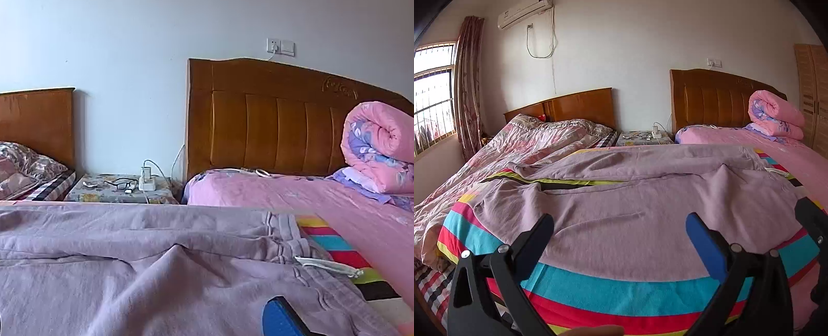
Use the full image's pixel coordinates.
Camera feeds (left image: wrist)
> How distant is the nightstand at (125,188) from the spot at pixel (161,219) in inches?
Just about 37.7 inches.
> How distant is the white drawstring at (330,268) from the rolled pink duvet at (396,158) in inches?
Just about 45.1 inches.
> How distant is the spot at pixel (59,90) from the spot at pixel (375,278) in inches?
Just about 64.2 inches.
